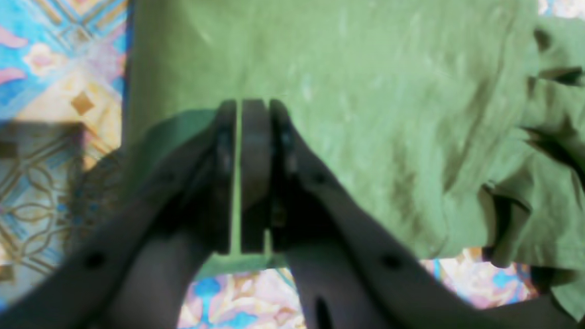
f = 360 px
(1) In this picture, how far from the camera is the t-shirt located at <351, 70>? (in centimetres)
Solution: Measured from the camera, the t-shirt located at <351, 70> is 16.2 cm away.
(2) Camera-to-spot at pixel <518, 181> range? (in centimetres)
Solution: The z-distance from the camera to the spot at pixel <518, 181> is 26.3 cm.
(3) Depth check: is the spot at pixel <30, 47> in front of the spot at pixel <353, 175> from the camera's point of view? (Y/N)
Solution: Y
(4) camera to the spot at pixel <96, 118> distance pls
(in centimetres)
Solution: The spot at pixel <96, 118> sits 14.4 cm from the camera.
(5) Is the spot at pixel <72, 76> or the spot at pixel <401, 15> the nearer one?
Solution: Comparing the spot at pixel <72, 76> with the spot at pixel <401, 15>, the nearer to the camera is the spot at pixel <72, 76>.
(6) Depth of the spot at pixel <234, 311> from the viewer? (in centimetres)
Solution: Judging by eye, the spot at pixel <234, 311> is 19.4 cm from the camera.
